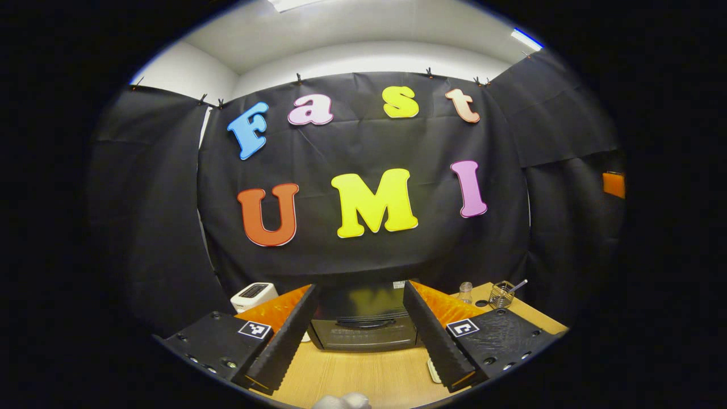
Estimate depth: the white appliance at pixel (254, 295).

48.3 centimeters.

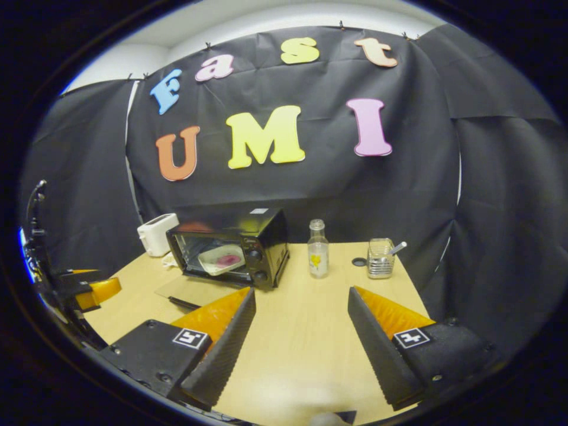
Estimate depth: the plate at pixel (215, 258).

56.7 centimeters.

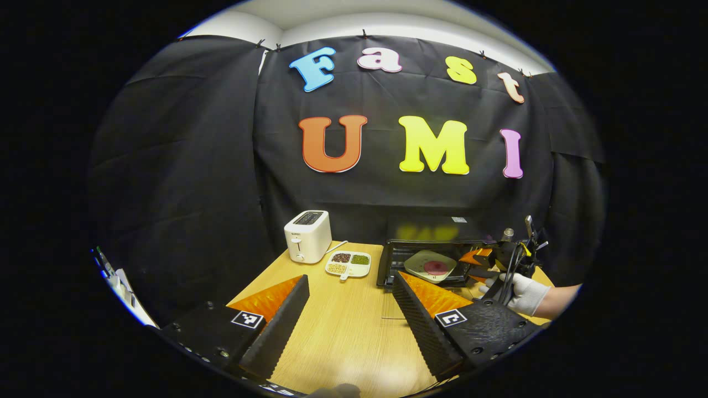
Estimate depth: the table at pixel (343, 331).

30.6 centimeters.

